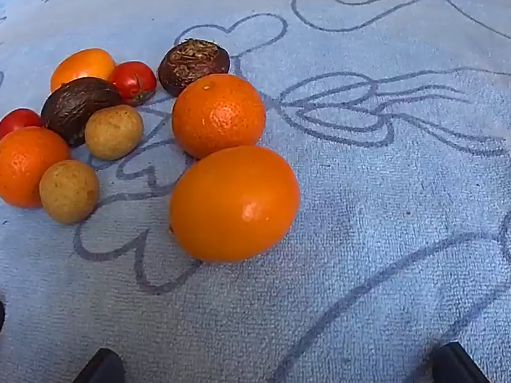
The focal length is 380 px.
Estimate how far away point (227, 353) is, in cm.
11.5
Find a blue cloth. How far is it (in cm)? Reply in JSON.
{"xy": [492, 194], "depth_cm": 14.6}
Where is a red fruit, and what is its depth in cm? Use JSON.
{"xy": [135, 83], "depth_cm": 18.1}
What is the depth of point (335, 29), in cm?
22.9
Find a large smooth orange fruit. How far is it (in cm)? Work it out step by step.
Pixel: (235, 203)
Endpoints: (172, 232), (294, 176)
Apparent span = √((294 - 172)² + (232 - 176)²) = 134 px
Actual span ≈ 4.3 cm
Depth = focal length · actual span / apparent span = 380 · 4.3 / 134 = 12.2 cm
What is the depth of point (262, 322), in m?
0.120
